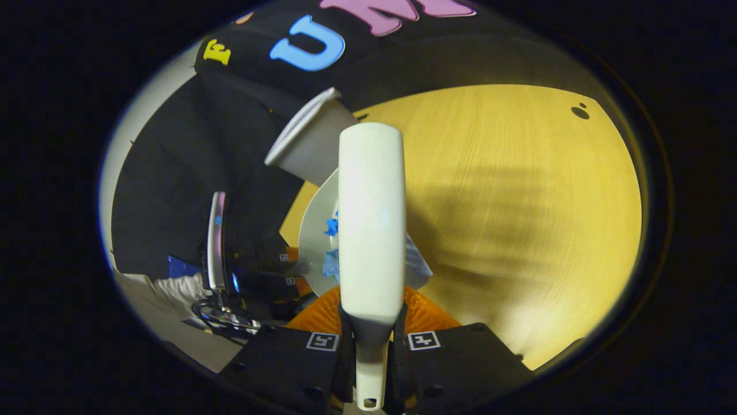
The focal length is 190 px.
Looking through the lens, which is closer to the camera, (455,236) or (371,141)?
(371,141)

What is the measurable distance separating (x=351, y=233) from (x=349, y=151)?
0.156 feet

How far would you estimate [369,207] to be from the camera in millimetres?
89

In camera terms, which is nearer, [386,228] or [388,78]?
[386,228]

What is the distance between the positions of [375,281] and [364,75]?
581 millimetres

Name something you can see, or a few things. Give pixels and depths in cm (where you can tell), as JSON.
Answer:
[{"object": "desktop", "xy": [518, 202]}, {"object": "broom", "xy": [371, 219], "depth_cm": 8.9}]

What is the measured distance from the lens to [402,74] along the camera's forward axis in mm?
375

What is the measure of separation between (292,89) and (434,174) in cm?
62.6

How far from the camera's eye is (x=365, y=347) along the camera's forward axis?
9.2cm

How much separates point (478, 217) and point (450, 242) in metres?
0.06

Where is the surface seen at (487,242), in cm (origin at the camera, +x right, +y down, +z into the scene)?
(16.8, 5.0, 22.2)

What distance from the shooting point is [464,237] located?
24.6 cm

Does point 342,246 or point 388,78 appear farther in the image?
point 388,78

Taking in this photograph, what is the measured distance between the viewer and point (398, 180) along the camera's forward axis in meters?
0.09

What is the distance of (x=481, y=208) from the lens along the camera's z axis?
24.1 cm

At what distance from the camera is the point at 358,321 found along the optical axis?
91 millimetres

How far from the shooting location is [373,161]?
90mm

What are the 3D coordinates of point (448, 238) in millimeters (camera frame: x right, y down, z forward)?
(121, 47, 261)
